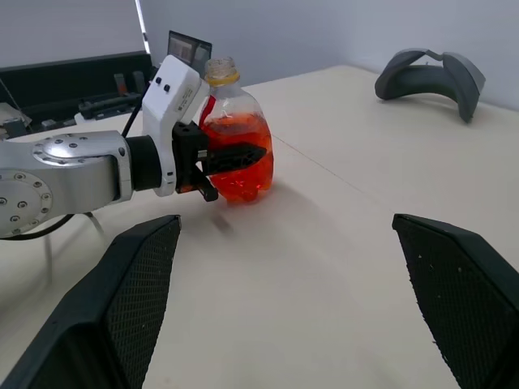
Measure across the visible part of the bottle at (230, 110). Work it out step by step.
Real size ~ 14.6 cm
Edge pixels: (220, 59), (249, 201)
Size in pixels = sqrt((249 - 220)**2 + (201 - 59)**2) = 145 px
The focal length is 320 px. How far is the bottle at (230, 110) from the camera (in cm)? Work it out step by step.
Distance from the camera = focal length * real size / size in pixels = 320 * 14.6 / 145 = 32.2 cm
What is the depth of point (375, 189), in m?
0.37
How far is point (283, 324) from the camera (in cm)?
23.2
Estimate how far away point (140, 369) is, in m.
0.07
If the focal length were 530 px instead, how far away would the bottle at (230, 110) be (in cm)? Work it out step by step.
Distance from the camera = focal length * real size / size in pixels = 530 * 14.6 / 145 = 53.4 cm
